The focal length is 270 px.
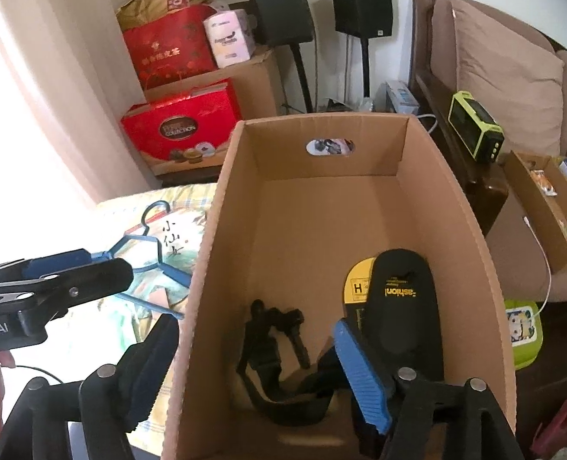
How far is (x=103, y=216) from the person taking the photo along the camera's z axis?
0.45 metres

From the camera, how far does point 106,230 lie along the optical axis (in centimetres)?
41.7

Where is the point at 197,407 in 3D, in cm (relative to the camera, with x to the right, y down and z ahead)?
(-5.9, 12.7, 15.2)

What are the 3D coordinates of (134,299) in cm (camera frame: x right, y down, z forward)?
(-19.5, 9.0, 30.2)

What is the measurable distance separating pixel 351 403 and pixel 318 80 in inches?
42.32

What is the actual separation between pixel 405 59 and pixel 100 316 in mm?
1225

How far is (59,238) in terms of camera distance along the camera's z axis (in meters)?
0.48

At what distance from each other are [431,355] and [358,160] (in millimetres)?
277

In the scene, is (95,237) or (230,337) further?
(95,237)

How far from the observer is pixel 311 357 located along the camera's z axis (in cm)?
24.6

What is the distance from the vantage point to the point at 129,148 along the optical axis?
24.06 inches

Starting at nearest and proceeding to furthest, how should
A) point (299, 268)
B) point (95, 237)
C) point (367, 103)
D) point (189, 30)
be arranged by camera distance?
point (299, 268) < point (95, 237) < point (189, 30) < point (367, 103)

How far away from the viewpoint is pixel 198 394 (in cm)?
15.8

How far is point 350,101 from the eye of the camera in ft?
3.31

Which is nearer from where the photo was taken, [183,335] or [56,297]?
[56,297]

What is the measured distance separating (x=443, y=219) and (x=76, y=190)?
639mm

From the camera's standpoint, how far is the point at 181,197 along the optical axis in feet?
1.40

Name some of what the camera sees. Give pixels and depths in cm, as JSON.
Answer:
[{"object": "black insole", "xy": [402, 307], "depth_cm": 25.7}, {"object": "yellow insole", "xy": [356, 283], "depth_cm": 28.5}, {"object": "black strap", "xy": [268, 362], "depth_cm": 24.5}, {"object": "cardboard box", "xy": [350, 229], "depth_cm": 33.6}]
